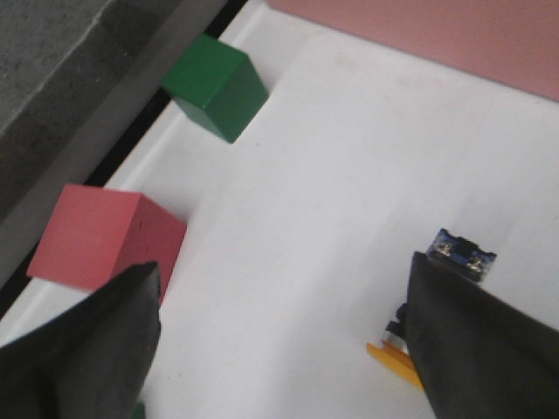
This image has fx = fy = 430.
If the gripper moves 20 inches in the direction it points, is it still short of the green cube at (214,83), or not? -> no
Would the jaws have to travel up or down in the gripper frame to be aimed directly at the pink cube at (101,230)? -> down
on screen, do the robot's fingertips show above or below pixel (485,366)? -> above
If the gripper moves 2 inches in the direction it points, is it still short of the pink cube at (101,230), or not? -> yes
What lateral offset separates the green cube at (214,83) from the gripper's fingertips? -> 4.1 centimetres to the left
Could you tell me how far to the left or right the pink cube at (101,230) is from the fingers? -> 10.2 centimetres to the left
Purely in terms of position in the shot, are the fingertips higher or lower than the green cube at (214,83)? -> lower
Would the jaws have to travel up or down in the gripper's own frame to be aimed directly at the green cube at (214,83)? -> up
